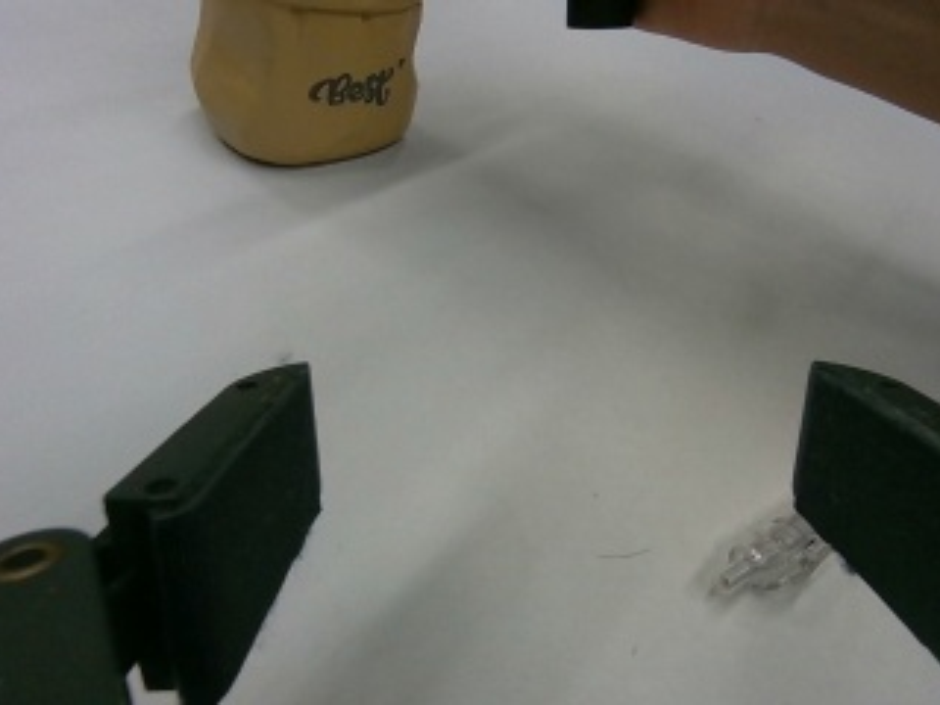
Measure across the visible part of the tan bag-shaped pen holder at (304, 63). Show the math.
Physical size: about 7.9 cm
Edge pixels: (195, 82), (415, 82)
Apparent size = 415 - 195 = 220 px
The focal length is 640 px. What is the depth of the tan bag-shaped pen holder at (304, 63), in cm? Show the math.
Depth = focal length * physical size / apparent size = 640 * 7.9 / 220 = 23.0 cm
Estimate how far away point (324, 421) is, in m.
0.17
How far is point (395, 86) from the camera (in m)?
0.24
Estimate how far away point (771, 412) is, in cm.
20.8
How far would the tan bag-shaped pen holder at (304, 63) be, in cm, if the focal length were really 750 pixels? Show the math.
Depth = focal length * physical size / apparent size = 750 * 7.9 / 220 = 26.9 cm
